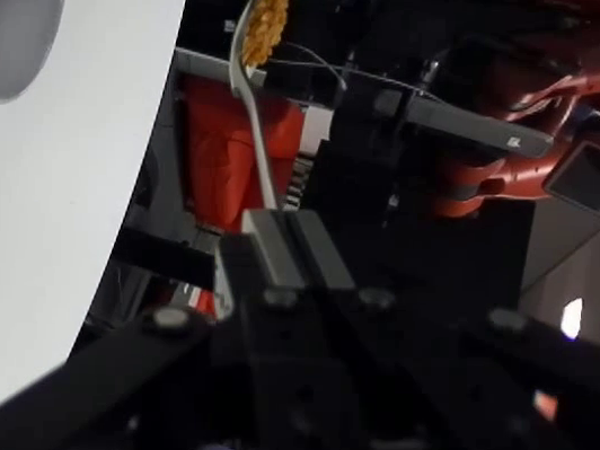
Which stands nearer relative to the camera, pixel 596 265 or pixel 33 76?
pixel 33 76

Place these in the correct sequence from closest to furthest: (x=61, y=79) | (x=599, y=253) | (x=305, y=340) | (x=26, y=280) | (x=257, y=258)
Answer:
(x=305, y=340) < (x=257, y=258) < (x=61, y=79) < (x=26, y=280) < (x=599, y=253)

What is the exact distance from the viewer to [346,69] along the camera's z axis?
1978mm

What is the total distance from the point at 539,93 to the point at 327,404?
183.8cm

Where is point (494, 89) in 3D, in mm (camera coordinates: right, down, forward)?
(428, -311, 1871)

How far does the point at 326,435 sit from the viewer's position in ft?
0.303

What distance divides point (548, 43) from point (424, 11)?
0.886 ft

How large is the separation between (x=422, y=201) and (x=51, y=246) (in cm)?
175.6

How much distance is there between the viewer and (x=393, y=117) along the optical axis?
2100mm

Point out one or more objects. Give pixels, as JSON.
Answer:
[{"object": "metal spoon", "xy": [258, 128]}]

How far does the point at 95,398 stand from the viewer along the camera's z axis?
9.9 centimetres

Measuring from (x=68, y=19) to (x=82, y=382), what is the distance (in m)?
0.562

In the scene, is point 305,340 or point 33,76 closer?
point 305,340

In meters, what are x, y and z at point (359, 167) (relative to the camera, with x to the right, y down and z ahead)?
(0.192, -0.201, 2.754)

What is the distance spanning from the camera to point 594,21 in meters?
1.866

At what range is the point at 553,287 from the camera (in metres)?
4.951

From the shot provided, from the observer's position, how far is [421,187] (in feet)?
7.645

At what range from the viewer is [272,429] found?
92 mm
